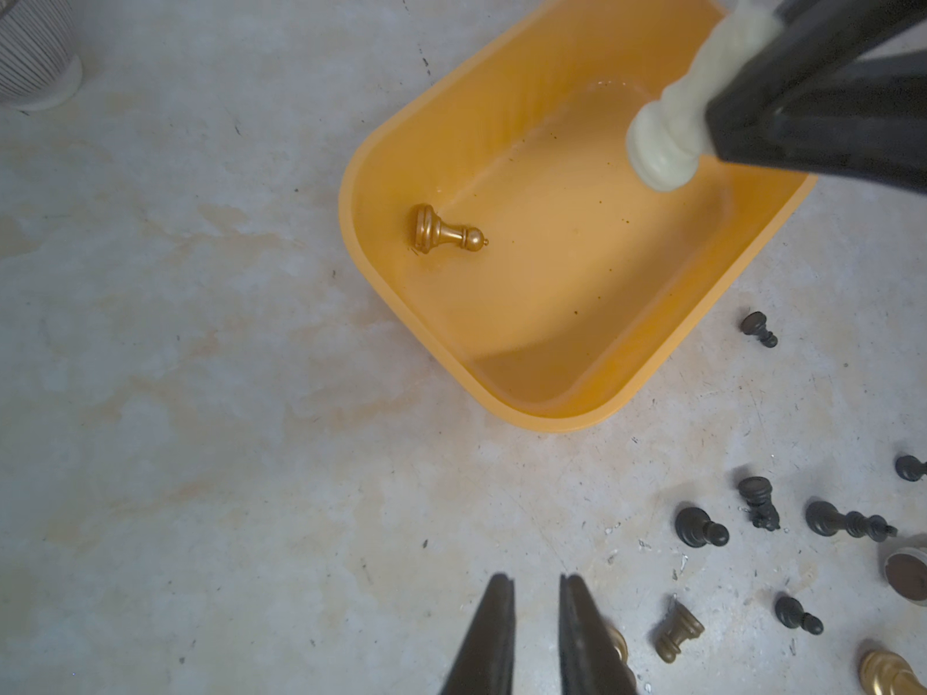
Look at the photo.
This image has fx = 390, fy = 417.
How far must the end effector travel sideways and vertically to aim directly at the gold pawn located at <437, 233>?
Answer: 48 millimetres to the left and 48 millimetres up
How far in front of the tool tip does the gold pawn located at <437, 233> sit along the tool axis, ignoring sideways offset?
Answer: About 169 millimetres
What is the distance that the fingertips are from the black pawn located at <695, 527>?
Answer: About 160 millimetres
